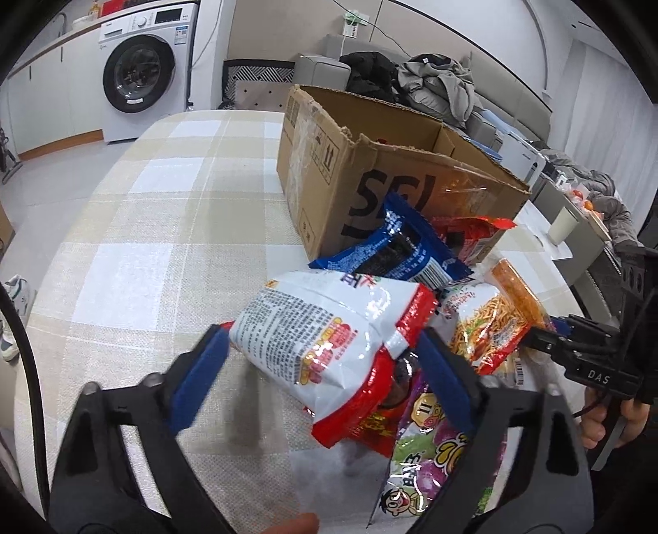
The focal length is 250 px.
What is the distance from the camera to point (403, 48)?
1684mm

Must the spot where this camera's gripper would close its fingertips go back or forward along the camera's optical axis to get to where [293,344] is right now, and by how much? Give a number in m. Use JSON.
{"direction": "back", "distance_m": 0.032}

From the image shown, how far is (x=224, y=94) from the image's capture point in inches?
68.18

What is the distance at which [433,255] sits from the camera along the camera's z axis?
15.9 cm

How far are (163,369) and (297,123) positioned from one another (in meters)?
0.237

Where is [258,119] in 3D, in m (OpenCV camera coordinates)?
(-0.133, -0.292, 0.466)

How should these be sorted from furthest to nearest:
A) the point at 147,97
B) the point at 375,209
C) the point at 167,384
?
the point at 147,97, the point at 375,209, the point at 167,384

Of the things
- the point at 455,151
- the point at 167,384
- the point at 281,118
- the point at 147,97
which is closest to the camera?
the point at 167,384

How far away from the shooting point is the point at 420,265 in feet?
0.522

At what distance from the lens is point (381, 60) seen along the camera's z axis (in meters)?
1.354

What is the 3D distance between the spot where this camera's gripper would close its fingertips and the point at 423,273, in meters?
0.078

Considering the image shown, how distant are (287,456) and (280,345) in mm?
80

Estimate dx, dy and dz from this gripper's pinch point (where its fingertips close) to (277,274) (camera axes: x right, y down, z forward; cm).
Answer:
(-3.6, -2.2, 7.6)

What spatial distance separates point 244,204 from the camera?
0.260m

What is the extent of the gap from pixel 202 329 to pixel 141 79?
1.890 m

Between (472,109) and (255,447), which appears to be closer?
(255,447)

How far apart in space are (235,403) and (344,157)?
0.162 meters

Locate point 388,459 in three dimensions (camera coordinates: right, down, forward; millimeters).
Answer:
(42, 129, 120)

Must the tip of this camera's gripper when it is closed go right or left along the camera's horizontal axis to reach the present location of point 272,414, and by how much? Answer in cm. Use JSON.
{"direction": "left", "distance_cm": 3.0}

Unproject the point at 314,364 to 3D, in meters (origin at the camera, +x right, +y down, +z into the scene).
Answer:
(-0.003, 0.041, 0.091)

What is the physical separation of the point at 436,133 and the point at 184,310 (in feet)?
1.316

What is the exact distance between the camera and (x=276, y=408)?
133 millimetres

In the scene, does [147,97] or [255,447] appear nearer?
[255,447]

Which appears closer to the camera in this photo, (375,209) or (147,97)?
(375,209)

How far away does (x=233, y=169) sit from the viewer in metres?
0.306

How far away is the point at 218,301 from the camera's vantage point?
0.176 meters

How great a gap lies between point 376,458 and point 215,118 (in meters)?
0.587
